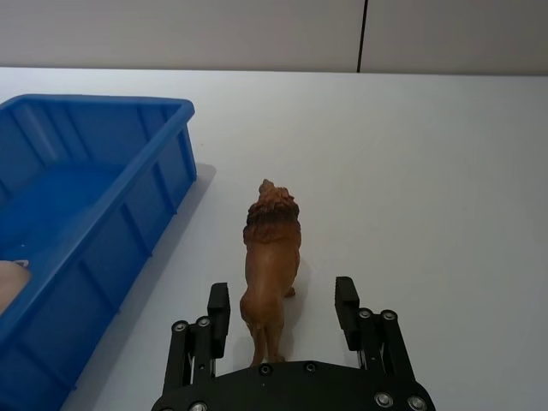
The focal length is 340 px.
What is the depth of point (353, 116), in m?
0.40
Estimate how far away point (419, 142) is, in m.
0.35
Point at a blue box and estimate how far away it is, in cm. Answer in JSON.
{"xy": [103, 107], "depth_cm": 30.1}
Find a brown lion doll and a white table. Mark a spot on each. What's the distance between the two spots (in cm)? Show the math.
Brown lion doll: at (270, 249), depth ≈ 18.4 cm
White table: at (445, 171), depth ≈ 31.5 cm
Gap in the image plane ≈ 17.3 cm
Depth gap = 31.5 - 18.4 = 13.1 cm
Straight-line distance = sqrt(gap in the image plane^2 + depth gap^2) = sqrt(17.3^2 + 13.1^2) = 21.7 cm
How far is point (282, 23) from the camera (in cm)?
47.9
